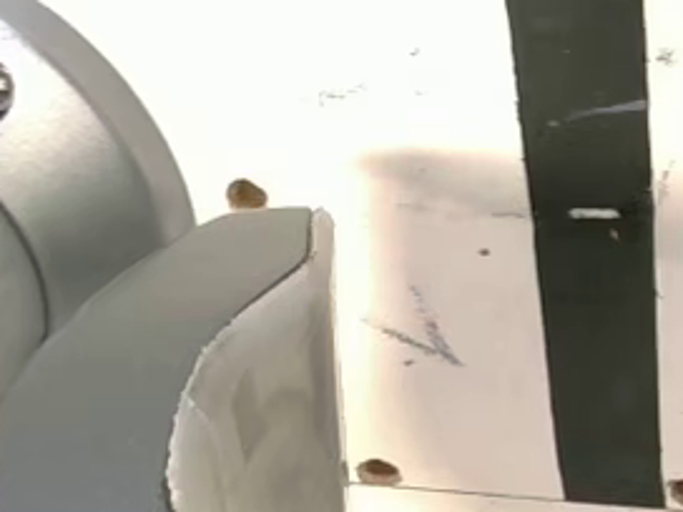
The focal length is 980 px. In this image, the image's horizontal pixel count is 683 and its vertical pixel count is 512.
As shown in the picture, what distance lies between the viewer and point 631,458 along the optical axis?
0.19m

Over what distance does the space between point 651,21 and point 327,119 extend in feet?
0.18

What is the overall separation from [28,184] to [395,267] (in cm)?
6.8

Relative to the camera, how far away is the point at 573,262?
0.17 metres

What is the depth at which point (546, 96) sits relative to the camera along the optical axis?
0.16m

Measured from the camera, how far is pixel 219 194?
187 millimetres

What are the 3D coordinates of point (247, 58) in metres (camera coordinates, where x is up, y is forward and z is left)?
(0.034, 0.170, 0.016)

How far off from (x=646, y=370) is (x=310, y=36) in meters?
0.09

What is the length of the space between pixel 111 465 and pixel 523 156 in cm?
10.3

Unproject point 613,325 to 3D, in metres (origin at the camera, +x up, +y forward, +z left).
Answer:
(-0.013, 0.177, -0.049)

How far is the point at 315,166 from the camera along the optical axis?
0.18 meters

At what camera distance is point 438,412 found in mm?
201

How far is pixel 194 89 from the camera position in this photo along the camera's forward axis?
0.577 feet

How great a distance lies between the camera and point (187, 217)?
189mm

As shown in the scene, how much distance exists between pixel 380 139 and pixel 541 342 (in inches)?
1.94

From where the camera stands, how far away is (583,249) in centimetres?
17.0

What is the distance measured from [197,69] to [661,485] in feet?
0.40

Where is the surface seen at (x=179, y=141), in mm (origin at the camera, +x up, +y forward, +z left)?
(21, 183, 30)
